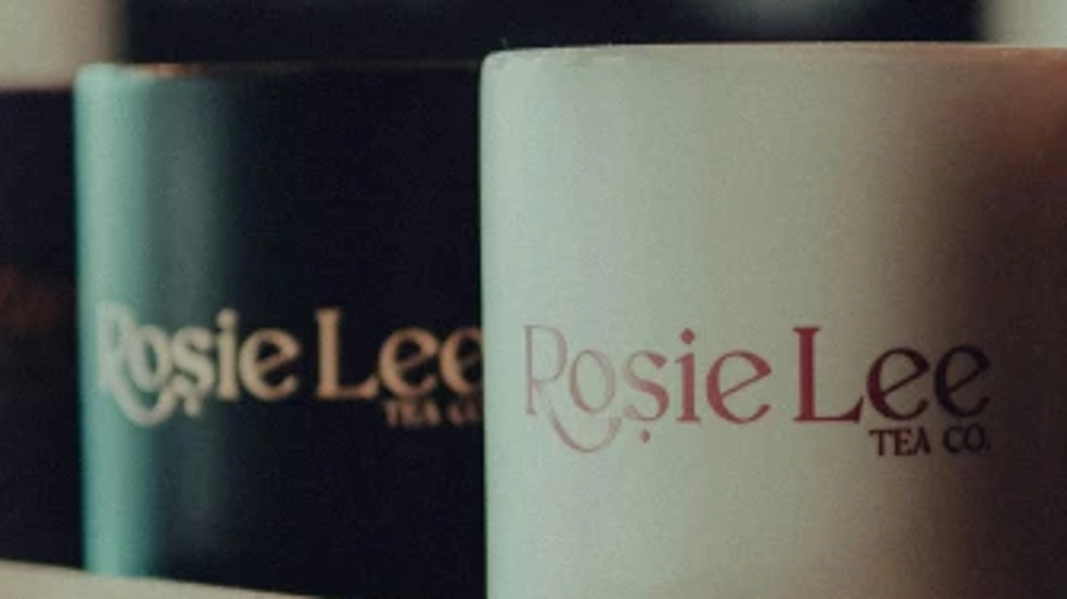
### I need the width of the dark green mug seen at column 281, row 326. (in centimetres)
Approximately 8.1 centimetres

